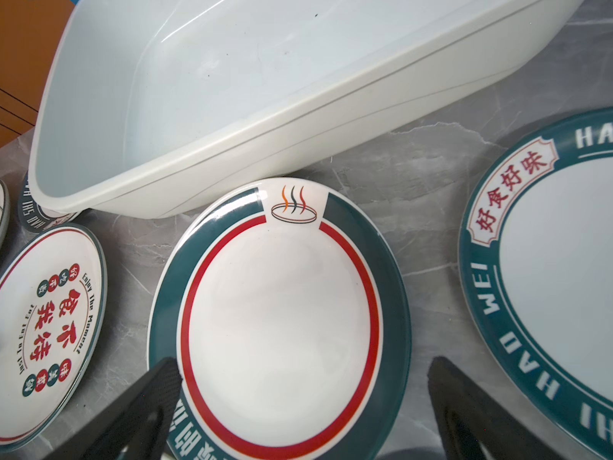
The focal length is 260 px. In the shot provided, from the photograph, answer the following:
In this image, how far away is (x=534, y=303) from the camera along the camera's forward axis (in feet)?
0.50

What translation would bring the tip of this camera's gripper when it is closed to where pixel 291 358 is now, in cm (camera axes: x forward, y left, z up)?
(9.2, 0.8, -3.8)

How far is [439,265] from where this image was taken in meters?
0.18

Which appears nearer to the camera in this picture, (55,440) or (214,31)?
(55,440)

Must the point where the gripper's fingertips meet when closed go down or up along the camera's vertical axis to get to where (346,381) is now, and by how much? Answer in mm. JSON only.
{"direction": "down", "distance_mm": 43}

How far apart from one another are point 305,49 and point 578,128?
0.24 m

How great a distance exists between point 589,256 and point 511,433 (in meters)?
0.15

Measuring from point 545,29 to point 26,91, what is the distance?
0.66 m

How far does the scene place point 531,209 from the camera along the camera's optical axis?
0.16m

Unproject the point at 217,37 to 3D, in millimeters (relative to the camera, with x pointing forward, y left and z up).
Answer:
(324, 116, 232)

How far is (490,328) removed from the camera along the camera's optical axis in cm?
14.6

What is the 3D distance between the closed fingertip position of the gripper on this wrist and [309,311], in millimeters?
97

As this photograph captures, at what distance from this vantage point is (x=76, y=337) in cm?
26.6

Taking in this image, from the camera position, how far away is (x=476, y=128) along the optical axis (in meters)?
0.20

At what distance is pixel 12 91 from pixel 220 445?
591 millimetres

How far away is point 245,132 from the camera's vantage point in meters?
0.15

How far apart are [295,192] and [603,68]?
0.755ft

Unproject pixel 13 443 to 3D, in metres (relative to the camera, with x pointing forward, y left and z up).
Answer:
(0.224, 0.254, -0.174)

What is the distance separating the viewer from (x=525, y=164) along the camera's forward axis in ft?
0.55

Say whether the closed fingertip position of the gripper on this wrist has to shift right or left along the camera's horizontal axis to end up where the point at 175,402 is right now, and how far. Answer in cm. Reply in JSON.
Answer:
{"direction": "left", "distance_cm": 4.5}

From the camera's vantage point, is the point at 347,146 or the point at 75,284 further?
the point at 75,284

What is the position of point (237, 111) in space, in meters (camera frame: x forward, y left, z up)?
(0.277, 0.075, 0.121)

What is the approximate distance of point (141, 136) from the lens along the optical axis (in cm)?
31.1

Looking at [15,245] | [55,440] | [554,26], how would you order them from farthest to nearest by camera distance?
[15,245], [55,440], [554,26]

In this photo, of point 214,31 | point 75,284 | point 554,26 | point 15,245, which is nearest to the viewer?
point 554,26

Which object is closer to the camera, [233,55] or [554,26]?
[554,26]

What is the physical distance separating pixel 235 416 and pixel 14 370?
0.29 meters
